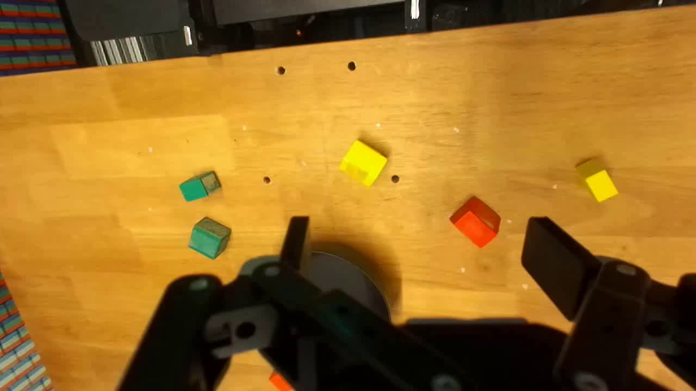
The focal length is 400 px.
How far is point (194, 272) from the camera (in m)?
0.58
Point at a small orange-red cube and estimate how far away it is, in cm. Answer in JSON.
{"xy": [474, 219], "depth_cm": 41.6}
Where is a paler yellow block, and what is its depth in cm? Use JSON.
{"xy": [590, 170], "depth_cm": 38.3}
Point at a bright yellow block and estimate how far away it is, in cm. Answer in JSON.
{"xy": [363, 162], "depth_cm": 41.8}
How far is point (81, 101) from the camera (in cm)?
51.7
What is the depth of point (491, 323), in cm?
9.6
